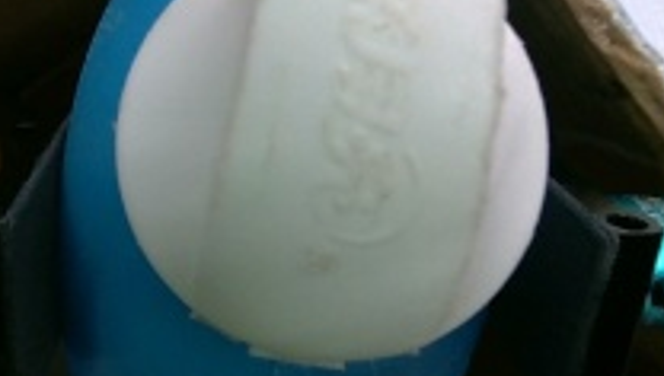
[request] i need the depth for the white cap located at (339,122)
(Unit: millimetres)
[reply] 62 millimetres
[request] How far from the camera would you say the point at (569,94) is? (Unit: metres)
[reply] 0.104 metres
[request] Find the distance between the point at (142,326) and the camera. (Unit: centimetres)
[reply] 8.1 centimetres
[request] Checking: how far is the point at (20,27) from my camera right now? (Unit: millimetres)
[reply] 165 millimetres
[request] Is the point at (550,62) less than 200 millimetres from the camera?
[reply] Yes
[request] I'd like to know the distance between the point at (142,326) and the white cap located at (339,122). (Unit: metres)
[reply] 0.038 metres
